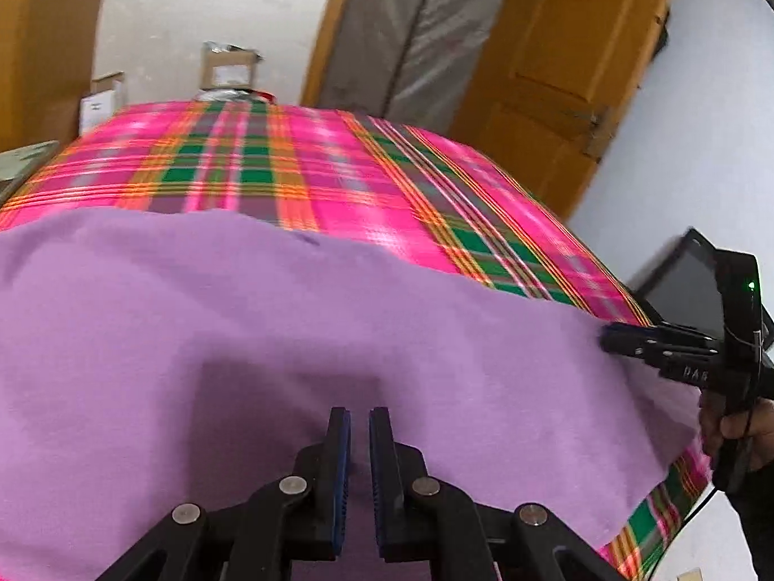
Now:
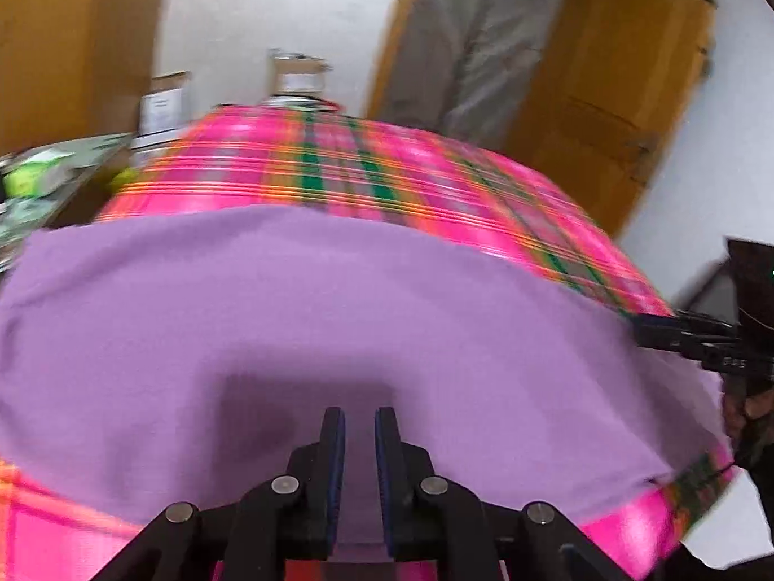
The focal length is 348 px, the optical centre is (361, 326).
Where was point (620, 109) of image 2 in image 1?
[570, 84]
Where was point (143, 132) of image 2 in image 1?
[79, 137]
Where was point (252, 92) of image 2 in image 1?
[184, 89]
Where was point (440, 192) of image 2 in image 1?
[337, 171]
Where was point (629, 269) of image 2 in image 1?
[576, 245]
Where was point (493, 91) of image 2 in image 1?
[438, 74]
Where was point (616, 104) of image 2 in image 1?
[565, 79]
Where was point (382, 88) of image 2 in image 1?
[319, 75]
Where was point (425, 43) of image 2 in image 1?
[366, 28]
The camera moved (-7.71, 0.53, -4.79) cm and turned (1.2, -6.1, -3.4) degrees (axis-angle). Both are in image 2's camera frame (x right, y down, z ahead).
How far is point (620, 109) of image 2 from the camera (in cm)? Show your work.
Same point in image 1: (570, 84)
Lens distortion: too large to triangulate
Depth ≈ 79.4 cm
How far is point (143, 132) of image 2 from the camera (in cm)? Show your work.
Same point in image 1: (79, 137)
Lens distortion: too large to triangulate
Depth ≈ 106.5 cm
